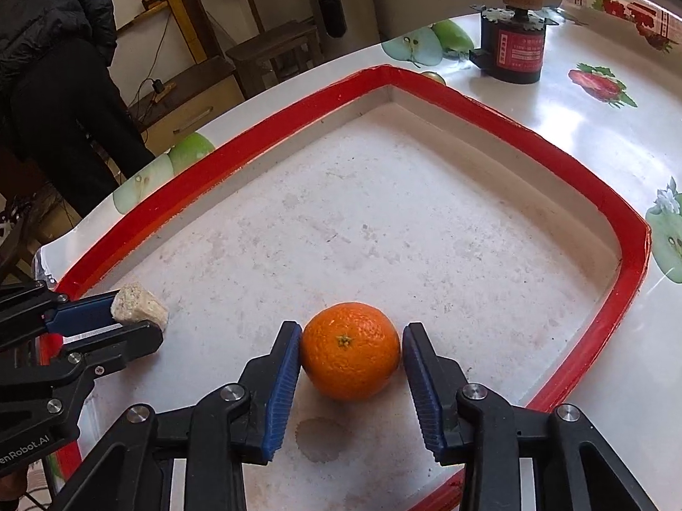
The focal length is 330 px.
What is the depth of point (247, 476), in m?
0.107
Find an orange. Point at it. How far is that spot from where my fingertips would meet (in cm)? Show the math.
Where the fingertips would meet: pixel (352, 336), depth ≈ 12.9 cm
Orange: pixel (350, 351), depth ≈ 10.1 cm
Ahead = object depth − fingertip depth = 10.1 − 12.9 = -2.8 cm
Right of the fingertips ≈ -0.1 cm
Down from the fingertips ≈ -0.3 cm
Straight-line distance = √(ahead² + right² + down²) = √((-2.8)² + (-0.1)² + (-0.3)²) = 2.8 cm
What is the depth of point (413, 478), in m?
0.099
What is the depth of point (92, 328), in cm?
13.2
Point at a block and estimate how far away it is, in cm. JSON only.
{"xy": [140, 304], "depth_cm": 13.2}
